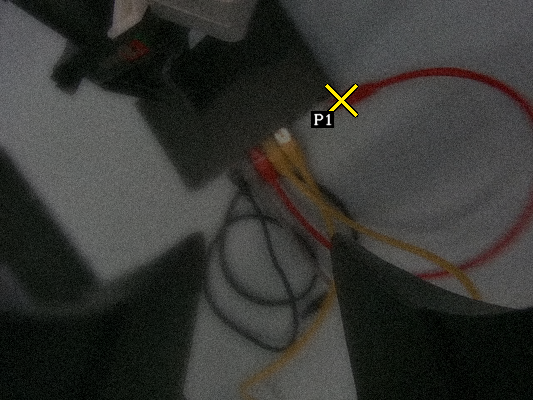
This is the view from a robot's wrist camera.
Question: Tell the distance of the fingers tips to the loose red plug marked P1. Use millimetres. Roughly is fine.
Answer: 161

